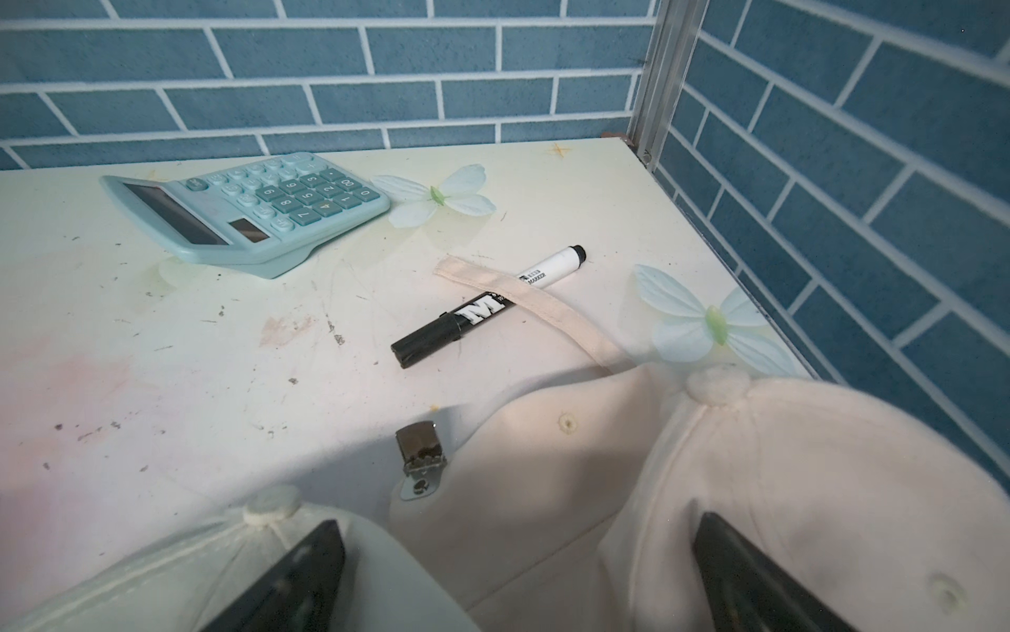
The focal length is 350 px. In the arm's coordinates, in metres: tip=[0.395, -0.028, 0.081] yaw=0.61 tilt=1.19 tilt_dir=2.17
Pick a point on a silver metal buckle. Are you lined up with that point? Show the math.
Silver metal buckle: at (426, 462)
Spot straight below the gripper: (506, 576)
Offset right in the image ≈ -0.037 m
Offset up in the image ≈ 0.039 m
Image right, in the arm's axes = (cos(yaw), sin(yaw)) = (cos(0.61), sin(0.61)) = (0.820, 0.573)
Image up, in the arm's axes = (-sin(yaw), cos(yaw)) = (-0.573, 0.820)
Move = offset right × image right + offset up × image up = -0.037 × (0.820, 0.573) + 0.039 × (-0.573, 0.820) = (-0.053, 0.011) m
New position = tip + move = (0.395, -0.028) + (-0.053, 0.011) = (0.342, -0.017) m
Length of the move = √((-0.053)² + 0.011²) = 0.054 m
Lined up (within 0.02 m)? 0.054 ≥ 0.02, so no
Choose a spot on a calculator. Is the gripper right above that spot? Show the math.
Calculator: at (247, 218)
Spot straight below the gripper: (506, 576)
Offset right in the image ≈ -0.184 m
Offset up in the image ≈ 0.191 m
Image right, in the arm's axes = (cos(yaw), sin(yaw)) = (cos(0.61), sin(0.61)) = (0.820, 0.573)
Image up, in the arm's axes = (-sin(yaw), cos(yaw)) = (-0.573, 0.820)
Move = offset right × image right + offset up × image up = -0.184 × (0.820, 0.573) + 0.191 × (-0.573, 0.820) = (-0.260, 0.051) m
New position = tip + move = (0.395, -0.028) + (-0.260, 0.051) = (0.135, 0.023) m
Length of the move = √((-0.260)² + 0.051²) = 0.265 m
Lined up (within 0.02 m)? 0.265 ≥ 0.02, so no
